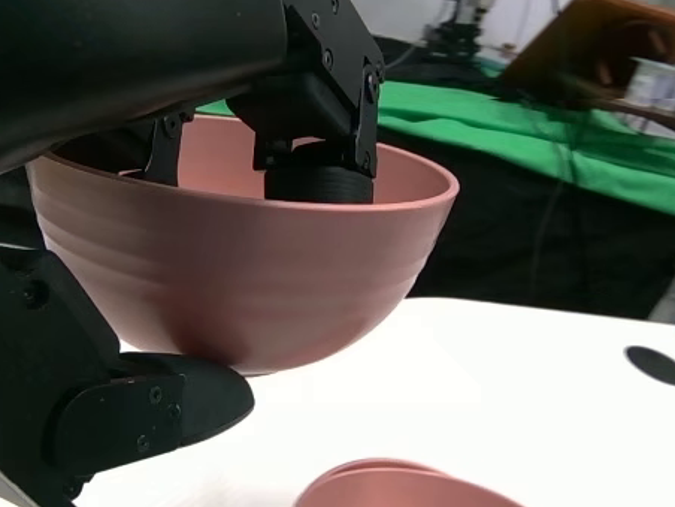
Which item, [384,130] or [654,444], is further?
[384,130]

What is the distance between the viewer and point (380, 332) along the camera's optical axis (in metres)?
0.531

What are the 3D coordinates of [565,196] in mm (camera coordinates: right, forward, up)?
(347, 923, 88)

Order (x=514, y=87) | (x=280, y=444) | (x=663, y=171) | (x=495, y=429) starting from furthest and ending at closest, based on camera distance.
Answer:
(x=514, y=87) → (x=663, y=171) → (x=495, y=429) → (x=280, y=444)

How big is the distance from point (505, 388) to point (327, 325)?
0.400m

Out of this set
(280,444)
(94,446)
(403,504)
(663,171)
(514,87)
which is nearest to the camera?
(94,446)

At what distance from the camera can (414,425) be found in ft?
1.415

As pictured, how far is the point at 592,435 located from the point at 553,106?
869 mm

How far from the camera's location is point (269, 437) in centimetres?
38.5

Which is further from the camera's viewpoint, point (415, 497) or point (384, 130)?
point (384, 130)

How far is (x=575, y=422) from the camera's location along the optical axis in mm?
481

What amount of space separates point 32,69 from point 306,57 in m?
0.062

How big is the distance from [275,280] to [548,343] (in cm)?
51.7

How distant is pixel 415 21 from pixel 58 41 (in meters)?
2.145

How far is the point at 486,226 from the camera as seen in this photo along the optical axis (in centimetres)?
92.1

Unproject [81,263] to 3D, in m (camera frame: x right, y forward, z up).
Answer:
(-0.059, 0.133, -0.002)

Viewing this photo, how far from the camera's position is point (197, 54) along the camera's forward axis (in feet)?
0.244

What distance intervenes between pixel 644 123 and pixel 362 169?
1175mm

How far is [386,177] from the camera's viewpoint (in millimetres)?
211

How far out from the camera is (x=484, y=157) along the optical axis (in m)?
0.879

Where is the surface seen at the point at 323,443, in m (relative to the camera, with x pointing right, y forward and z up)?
(-0.010, 0.393, -0.123)

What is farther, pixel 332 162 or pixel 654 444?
pixel 654 444

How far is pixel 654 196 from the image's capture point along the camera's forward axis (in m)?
0.938
